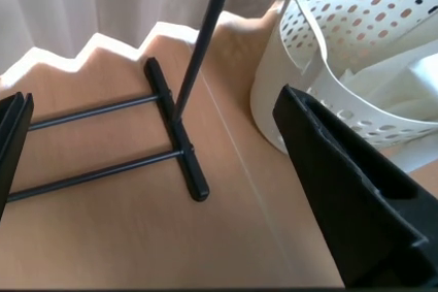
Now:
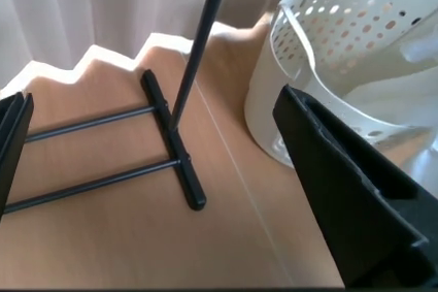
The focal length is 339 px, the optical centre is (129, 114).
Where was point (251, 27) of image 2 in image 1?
[261, 16]
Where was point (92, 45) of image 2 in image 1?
[95, 34]
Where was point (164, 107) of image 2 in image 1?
[168, 96]
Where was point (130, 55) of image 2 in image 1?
[134, 44]
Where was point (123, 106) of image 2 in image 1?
[126, 95]
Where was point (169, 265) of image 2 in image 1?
[171, 257]
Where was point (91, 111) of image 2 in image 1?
[93, 100]
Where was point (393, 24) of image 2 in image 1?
[408, 12]
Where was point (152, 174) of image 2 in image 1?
[154, 165]
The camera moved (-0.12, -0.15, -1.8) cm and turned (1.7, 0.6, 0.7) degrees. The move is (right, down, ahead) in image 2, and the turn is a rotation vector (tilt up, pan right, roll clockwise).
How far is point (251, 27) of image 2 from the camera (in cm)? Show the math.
Match in image 1: (261, 16)
Lens distortion: small
Corrected for the turn = (261, 16) rotated by (-1.7, -0.6, -0.7) degrees = (255, 26)
Shift in x = 255 - 251 = 4 px, too small to triangulate
Estimated depth ≈ 109.9 cm
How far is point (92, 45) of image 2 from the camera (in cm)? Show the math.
Match in image 1: (95, 34)
Lens distortion: small
Corrected for the turn = (95, 34) rotated by (-1.7, -0.6, -0.7) degrees = (91, 45)
Shift in x = 91 - 92 = -1 px, too small to triangulate
Estimated depth ≈ 101.3 cm
